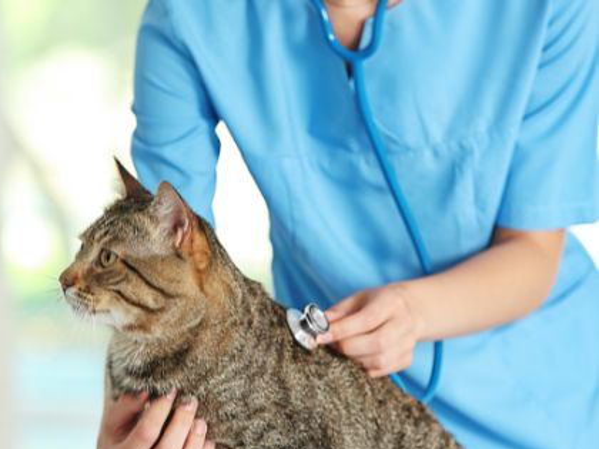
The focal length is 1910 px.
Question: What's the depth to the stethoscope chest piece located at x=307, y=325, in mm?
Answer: 1774 mm

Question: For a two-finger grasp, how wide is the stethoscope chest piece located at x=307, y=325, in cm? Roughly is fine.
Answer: 4 cm

